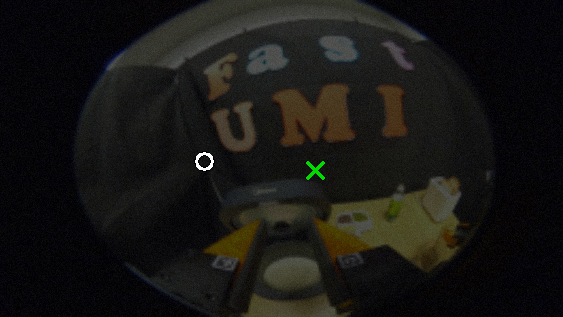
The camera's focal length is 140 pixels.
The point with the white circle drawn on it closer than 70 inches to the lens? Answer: yes
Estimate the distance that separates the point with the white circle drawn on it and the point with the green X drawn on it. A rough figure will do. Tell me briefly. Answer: About 32 inches.
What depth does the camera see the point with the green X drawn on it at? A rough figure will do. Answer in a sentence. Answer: Its depth is about 29 inches.
